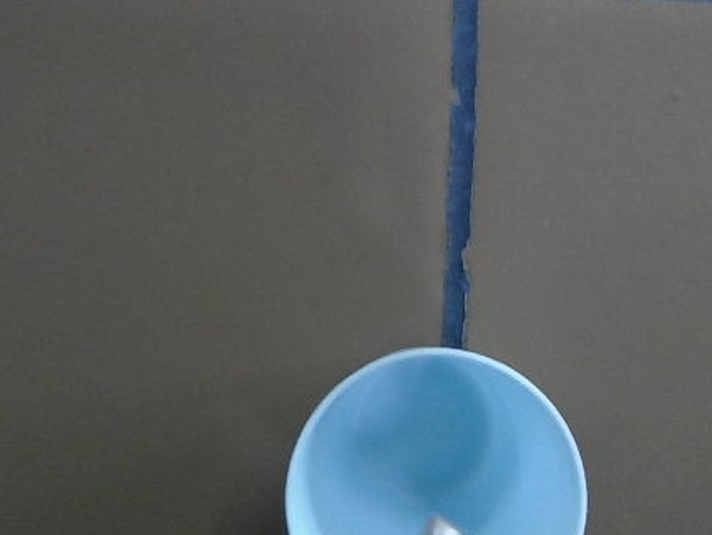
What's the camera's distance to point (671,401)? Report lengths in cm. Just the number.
28.0
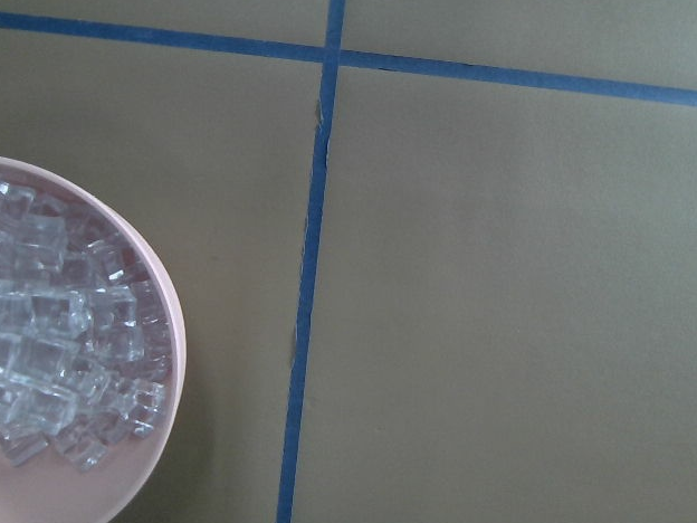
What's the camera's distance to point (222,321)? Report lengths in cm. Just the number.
34.5
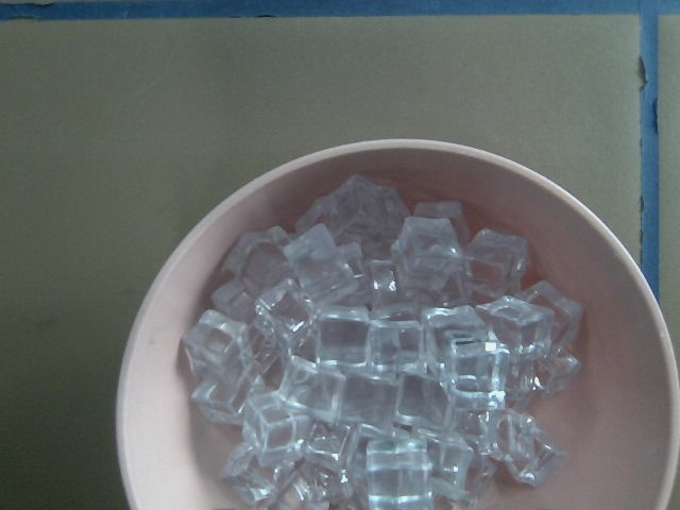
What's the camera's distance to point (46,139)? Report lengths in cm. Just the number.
27.1
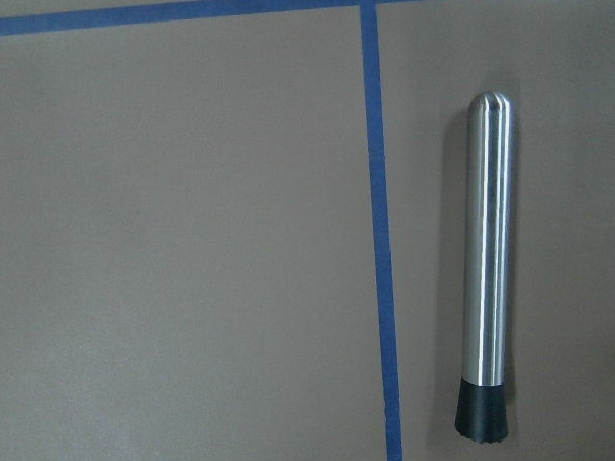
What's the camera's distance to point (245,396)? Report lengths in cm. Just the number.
31.0
